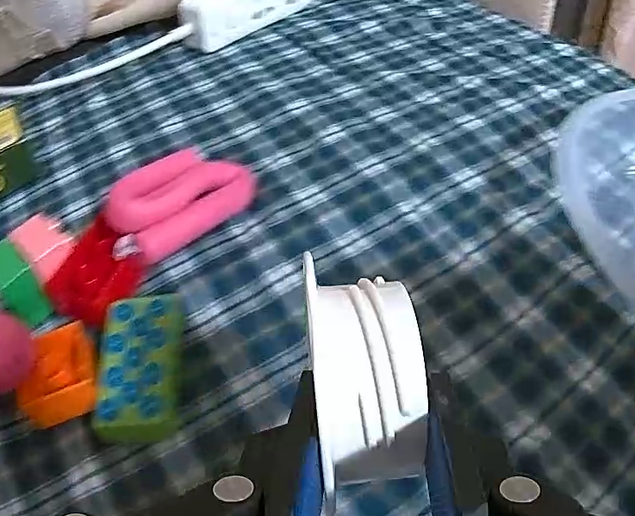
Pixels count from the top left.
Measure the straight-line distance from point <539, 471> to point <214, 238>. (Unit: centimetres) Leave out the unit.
18.1
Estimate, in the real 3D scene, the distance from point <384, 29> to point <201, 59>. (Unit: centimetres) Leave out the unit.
15.4
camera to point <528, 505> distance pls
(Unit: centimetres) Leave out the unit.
6.9
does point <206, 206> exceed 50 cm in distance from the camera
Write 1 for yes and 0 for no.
0
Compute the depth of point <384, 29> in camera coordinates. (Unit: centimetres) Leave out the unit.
41.4
